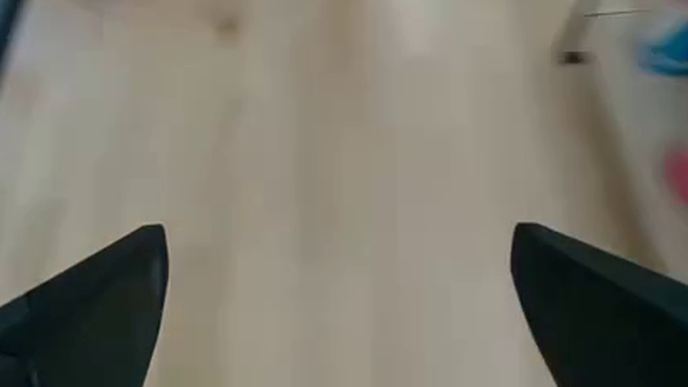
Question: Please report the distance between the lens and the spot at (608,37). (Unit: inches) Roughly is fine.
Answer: 16in.

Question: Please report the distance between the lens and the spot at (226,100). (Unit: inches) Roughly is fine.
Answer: 18in.

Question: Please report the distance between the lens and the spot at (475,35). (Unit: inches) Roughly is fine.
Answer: 18in.

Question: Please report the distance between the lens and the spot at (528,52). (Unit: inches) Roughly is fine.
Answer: 18in.

